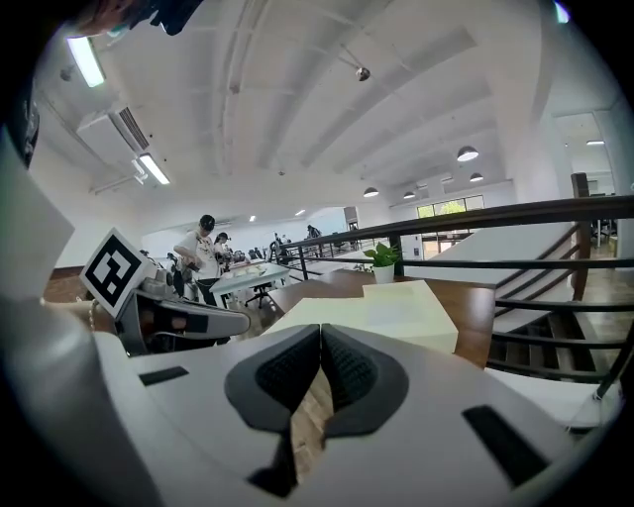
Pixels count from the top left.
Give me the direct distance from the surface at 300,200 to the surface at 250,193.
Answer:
1.58 meters.
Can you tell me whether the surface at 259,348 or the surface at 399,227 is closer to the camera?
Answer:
The surface at 259,348.
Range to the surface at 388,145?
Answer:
3.56 meters.
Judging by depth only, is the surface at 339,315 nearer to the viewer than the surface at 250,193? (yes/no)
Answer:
Yes.
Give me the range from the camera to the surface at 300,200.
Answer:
4.67 meters.
